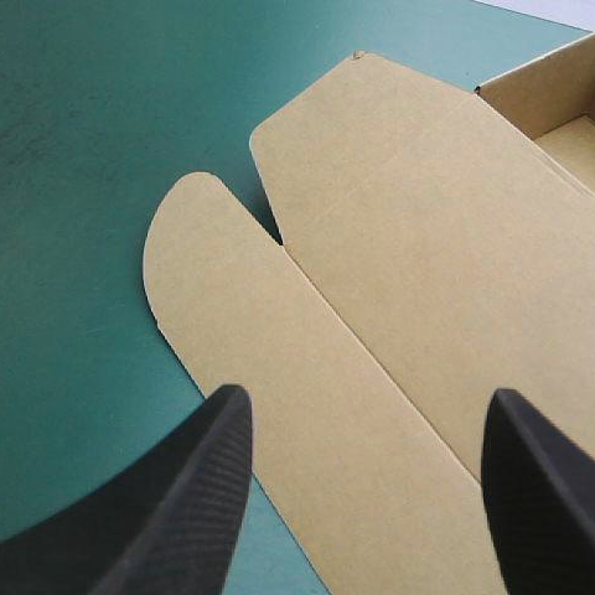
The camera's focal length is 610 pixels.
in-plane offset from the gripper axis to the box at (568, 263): right 128 millimeters and down 60 millimeters
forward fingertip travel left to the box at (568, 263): 260 millimeters
